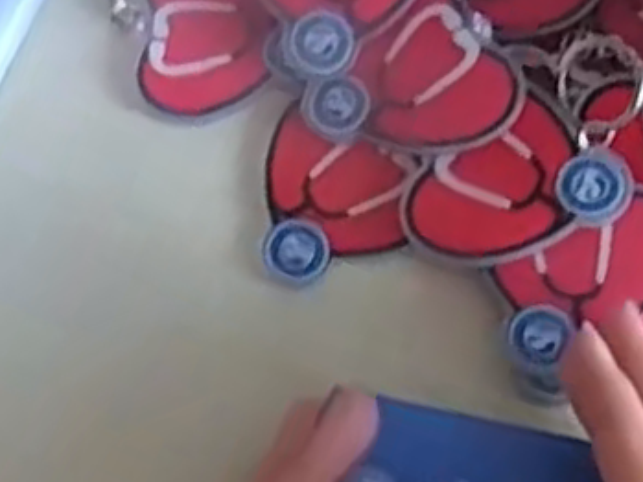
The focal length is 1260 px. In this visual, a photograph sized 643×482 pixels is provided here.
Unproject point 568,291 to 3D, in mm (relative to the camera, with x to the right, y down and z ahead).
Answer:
(63, 13, 322)

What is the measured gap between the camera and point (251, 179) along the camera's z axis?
0.341 metres

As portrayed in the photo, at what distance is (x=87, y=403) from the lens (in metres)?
0.331

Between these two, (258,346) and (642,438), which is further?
(258,346)

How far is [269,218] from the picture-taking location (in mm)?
337

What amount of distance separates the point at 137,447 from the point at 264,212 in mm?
70

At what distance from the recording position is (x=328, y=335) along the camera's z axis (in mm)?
330

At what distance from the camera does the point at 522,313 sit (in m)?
0.322

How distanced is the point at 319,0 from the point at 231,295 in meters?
0.083

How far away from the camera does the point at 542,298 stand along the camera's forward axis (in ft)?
1.057

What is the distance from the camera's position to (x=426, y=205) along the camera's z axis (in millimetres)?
330

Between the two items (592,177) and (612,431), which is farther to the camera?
(592,177)

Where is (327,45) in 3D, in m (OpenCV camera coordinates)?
(0.001, -0.053, 0.336)

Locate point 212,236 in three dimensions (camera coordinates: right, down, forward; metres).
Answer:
(-0.029, -0.001, 0.339)

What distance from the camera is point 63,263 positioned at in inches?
13.37

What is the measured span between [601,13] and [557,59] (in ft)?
0.056

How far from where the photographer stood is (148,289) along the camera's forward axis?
337 millimetres

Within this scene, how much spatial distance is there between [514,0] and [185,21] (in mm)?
91

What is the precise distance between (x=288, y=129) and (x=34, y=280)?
0.262ft

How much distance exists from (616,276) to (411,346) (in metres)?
0.055
